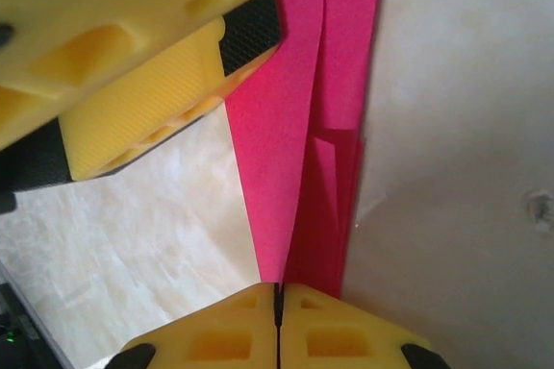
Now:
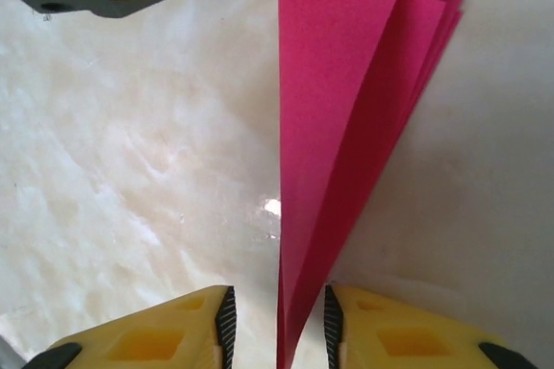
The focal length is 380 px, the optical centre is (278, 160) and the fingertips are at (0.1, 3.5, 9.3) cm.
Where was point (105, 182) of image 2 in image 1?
[140, 279]
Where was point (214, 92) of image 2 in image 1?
[200, 222]
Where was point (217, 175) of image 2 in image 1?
[210, 287]
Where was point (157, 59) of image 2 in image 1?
[161, 190]
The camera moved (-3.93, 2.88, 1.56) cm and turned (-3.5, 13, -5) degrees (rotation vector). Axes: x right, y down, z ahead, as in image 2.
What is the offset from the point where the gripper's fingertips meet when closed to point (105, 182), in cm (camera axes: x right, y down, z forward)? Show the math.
In image 1: (140, 279)
Lens distortion: small
Without the rotation = (140, 279) rotated by (3.5, -13, 5) degrees = (25, 249)
Parallax in x = 25 - 105 = -80 px
Pixels from centre = 25 - 278 = -253 px
Depth = (focal length * move right - pixels from centre * move ahead) / parallax = (380 * (-3.93) - (-253) * 1.56) / (-80) = (-1493.4 - (-394.68)) / (-80) = -1098.72 / (-80) = 13.7 cm
Right of the camera = (x - centre x) * depth / focal length = (105 - 278) * 13.7 / 380 = -6.2 cm
Down from the camera = (y - centre y) * depth / focal length = (182 - 160) * 13.7 / 380 = 0.8 cm
Offset = (right, down, depth) - fingertips = (-6.2, 0.8, 13.7) - (0.1, 3.5, 9.3) = (-6.3, -2.7, 4.4) cm
Between the fingers? no
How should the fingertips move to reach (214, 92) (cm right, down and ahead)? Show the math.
In image 1: (200, 222)
Lens distortion: small
Without the rotation = (200, 222) rotated by (3.5, -13, 5) degrees = (101, 191)
Parallax in x = 101 - 214 = -113 px
Pixels from centre = 101 - 278 = -177 px
Depth = (focal length * move right - pixels from centre * move ahead) / parallax = (380 * (-3.93) - (-177) * 1.56) / (-113) = (-1493.4 - (-276.12)) / (-113) = -1217.28 / (-113) = 10.8 cm
Right of the camera = (x - centre x) * depth / focal length = (214 - 278) * 10.8 / 380 = -1.8 cm
Down from the camera = (y - centre y) * depth / focal length = (92 - 160) * 10.8 / 380 = -1.9 cm
Offset = (right, down, depth) - fingertips = (-1.8, -1.9, 10.8) - (0.1, 3.5, 9.3) = (-1.9, -5.4, 1.5) cm
Between the fingers? no
